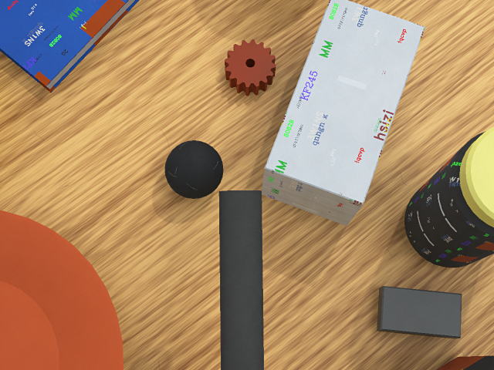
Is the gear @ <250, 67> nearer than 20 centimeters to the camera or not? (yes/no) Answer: No
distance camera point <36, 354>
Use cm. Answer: 48.4 centimeters
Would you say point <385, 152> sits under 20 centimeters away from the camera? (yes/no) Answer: No
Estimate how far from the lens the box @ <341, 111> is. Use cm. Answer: 45.4 centimeters
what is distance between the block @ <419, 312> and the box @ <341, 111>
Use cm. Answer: 14.3 centimeters
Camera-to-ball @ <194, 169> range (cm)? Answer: 47.9 centimeters
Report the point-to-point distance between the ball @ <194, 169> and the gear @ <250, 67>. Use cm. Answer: 10.3 centimeters
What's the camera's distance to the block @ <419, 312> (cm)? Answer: 48.1 centimeters
